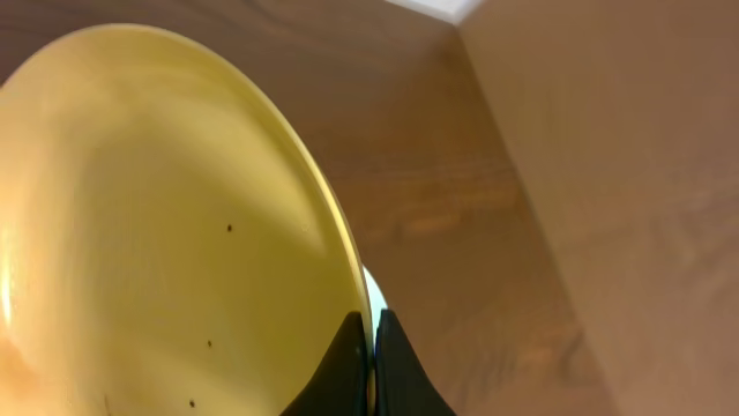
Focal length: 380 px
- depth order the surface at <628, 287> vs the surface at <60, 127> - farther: The surface at <628, 287>
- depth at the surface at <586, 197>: 499 mm
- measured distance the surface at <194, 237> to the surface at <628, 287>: 526 mm
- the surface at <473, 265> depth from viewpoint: 443 mm
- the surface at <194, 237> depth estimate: 118 mm
